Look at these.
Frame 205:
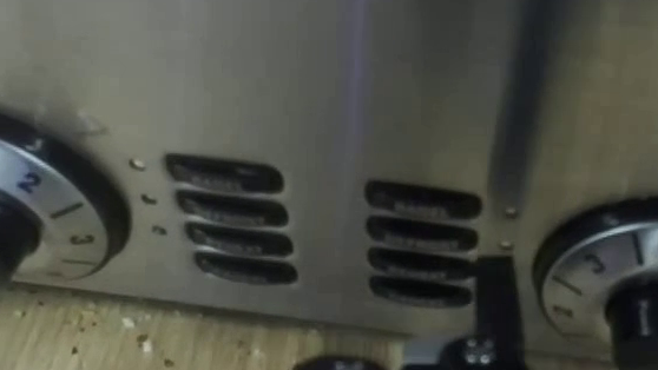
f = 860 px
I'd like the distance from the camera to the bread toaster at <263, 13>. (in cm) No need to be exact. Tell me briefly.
That's 15 centimetres.
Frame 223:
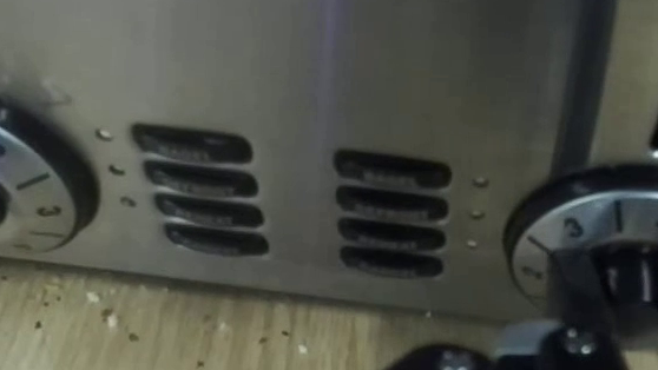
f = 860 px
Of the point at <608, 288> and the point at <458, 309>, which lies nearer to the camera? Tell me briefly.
That's the point at <608, 288>.
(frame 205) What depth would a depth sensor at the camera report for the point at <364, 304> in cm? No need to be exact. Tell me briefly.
It's roughly 20 centimetres from the lens.
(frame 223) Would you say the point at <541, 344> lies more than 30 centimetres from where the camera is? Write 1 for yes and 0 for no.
0
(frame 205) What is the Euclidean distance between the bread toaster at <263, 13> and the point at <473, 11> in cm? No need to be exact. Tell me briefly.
Close to 3 centimetres.
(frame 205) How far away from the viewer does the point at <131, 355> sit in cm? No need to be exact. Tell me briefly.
23 centimetres or so.
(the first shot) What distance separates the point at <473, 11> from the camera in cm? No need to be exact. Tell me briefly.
Approximately 13 centimetres.
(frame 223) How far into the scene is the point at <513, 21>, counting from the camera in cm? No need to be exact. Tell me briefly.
Its depth is about 13 centimetres.
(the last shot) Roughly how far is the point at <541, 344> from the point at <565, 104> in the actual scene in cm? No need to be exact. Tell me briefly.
roughly 4 centimetres
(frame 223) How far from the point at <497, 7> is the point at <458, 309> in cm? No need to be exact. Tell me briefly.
Roughly 9 centimetres in a straight line.
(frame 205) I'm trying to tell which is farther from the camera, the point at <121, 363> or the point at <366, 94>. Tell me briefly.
It's the point at <121, 363>.
